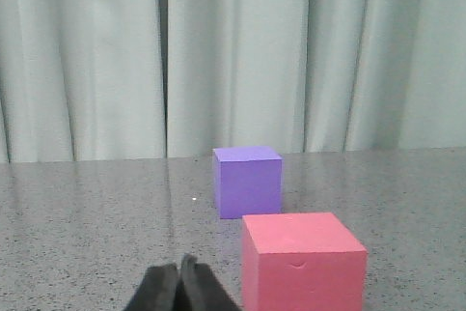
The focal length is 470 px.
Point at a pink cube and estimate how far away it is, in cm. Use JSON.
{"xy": [303, 278], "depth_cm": 26.2}
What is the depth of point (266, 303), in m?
0.268
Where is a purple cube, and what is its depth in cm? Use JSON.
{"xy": [248, 182], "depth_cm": 46.2}
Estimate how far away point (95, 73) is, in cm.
68.7
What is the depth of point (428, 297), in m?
0.321
